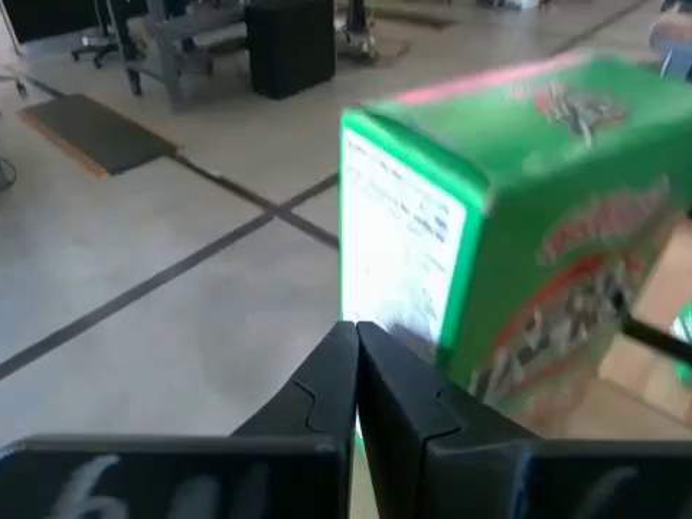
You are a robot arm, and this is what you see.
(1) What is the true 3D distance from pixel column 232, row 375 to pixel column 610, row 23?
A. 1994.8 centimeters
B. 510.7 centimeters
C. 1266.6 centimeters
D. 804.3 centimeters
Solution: B
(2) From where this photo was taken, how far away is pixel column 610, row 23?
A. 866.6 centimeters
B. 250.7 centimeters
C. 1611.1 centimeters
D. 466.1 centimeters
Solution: D
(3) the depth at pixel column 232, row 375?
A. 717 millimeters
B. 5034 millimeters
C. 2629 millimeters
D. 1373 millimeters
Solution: D
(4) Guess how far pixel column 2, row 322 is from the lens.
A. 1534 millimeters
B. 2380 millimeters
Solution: A
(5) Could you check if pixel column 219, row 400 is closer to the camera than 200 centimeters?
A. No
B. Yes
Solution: B
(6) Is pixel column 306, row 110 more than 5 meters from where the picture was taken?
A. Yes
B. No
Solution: B
